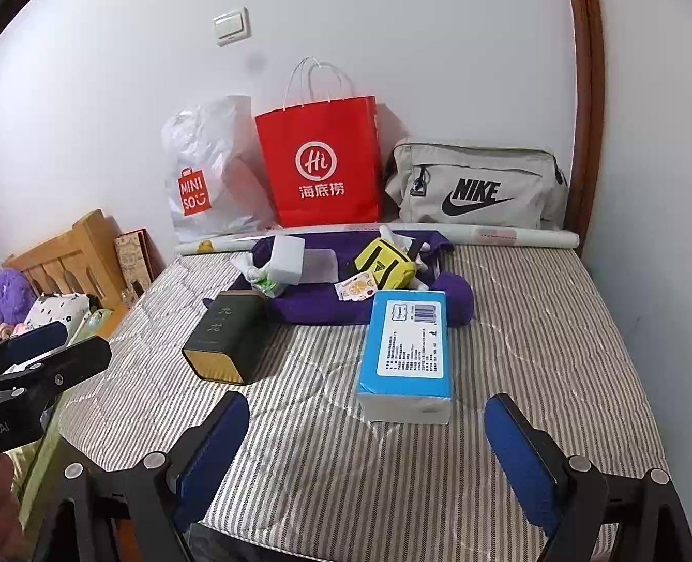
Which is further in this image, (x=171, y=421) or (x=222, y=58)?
(x=222, y=58)

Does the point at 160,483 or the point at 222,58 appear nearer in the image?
the point at 160,483

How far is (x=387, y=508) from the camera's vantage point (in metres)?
0.236

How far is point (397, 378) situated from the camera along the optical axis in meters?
0.287

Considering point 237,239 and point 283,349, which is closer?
point 283,349

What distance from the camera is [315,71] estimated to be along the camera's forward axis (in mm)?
601

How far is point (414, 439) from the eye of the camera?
0.955 ft

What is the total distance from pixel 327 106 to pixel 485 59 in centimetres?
36.4

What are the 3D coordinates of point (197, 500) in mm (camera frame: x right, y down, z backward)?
(-43, 59, -66)

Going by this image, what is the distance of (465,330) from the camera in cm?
40.4

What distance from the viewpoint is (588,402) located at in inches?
10.86

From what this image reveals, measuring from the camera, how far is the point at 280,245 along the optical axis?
0.505m

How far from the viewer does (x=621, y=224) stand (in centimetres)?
47.5

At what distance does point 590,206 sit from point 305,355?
0.731 metres

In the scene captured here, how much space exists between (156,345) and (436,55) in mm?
782

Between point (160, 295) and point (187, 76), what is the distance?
1.822 ft

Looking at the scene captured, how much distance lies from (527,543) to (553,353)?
24.6 centimetres

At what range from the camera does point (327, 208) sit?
67.0cm

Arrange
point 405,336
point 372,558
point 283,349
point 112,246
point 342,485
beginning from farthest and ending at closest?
1. point 112,246
2. point 283,349
3. point 405,336
4. point 342,485
5. point 372,558

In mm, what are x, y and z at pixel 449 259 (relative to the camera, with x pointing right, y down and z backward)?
(183, -39, -546)

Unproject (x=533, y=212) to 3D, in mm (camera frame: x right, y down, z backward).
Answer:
(367, -144, -541)

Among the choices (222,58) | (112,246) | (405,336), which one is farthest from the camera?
(112,246)

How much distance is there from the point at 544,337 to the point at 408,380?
230 millimetres
